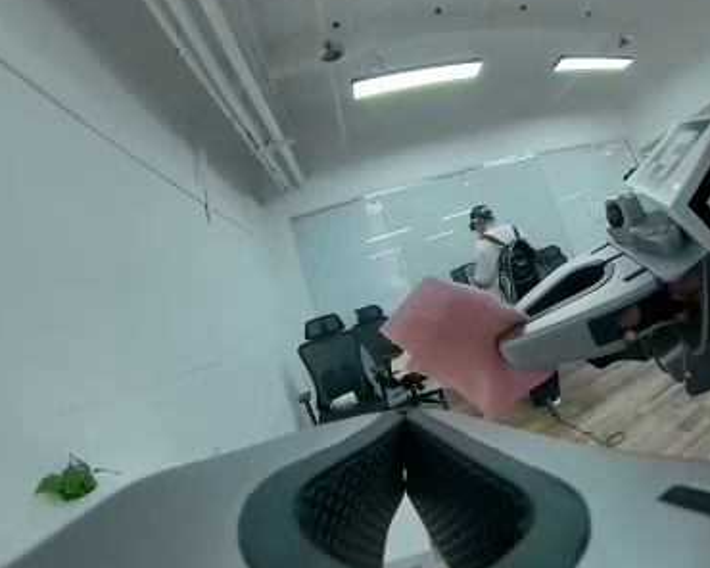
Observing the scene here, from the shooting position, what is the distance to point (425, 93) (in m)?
3.092

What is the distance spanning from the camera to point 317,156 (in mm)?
3310

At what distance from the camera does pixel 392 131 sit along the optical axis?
3283 millimetres

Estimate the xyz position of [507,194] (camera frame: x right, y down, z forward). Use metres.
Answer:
(1.867, -1.114, 3.163)

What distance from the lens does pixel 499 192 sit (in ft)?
10.403

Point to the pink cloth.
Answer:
[448, 340]

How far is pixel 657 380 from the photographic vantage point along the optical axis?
52.56 inches

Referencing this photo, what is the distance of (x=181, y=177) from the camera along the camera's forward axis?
1.714m

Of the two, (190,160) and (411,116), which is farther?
(411,116)

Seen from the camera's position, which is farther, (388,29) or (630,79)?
(630,79)

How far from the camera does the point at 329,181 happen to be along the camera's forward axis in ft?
10.787

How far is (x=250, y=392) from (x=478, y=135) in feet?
12.231

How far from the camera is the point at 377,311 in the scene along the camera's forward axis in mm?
3045

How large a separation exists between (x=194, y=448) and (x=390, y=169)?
3.177 metres

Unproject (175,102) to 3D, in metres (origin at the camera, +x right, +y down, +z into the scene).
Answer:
(-1.329, -1.277, 1.745)

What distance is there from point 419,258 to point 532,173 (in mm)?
1922

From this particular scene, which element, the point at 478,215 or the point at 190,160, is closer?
the point at 190,160

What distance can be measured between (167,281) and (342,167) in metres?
2.473
